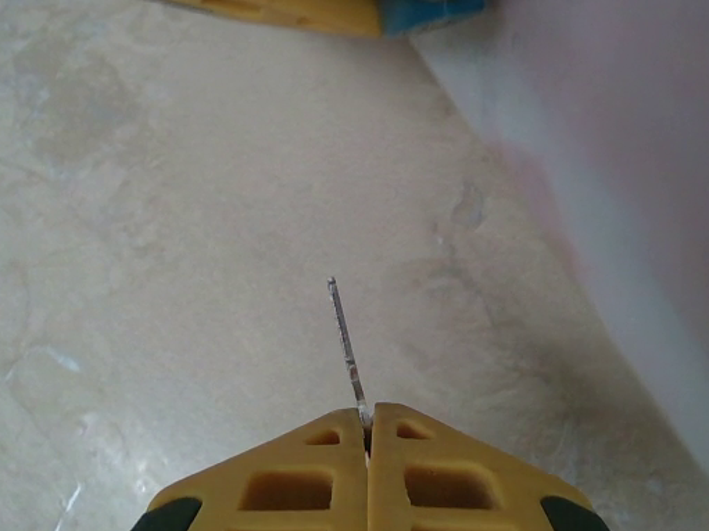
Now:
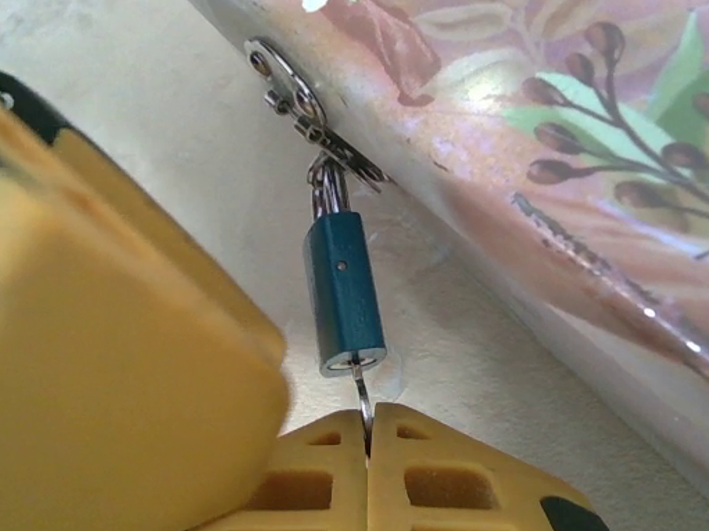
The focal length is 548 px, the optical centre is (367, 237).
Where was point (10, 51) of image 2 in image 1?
out of view
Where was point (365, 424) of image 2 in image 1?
on the gripper
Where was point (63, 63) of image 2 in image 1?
out of view
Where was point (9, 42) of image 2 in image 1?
out of view
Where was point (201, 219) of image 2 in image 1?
[269, 55]
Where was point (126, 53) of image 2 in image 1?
out of view
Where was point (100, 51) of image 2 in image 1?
out of view
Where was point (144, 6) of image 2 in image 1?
out of view
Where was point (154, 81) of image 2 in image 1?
out of view
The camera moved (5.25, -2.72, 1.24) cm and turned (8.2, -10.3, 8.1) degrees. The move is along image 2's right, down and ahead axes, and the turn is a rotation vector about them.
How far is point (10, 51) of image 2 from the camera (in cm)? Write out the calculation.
Same point in image 1: out of view, so can't triangulate
Estimated depth ~ 32.7 cm
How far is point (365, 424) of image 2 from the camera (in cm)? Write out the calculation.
Same point in image 1: it moves with the camera, so can't triangulate
Estimated depth ~ 8.5 cm
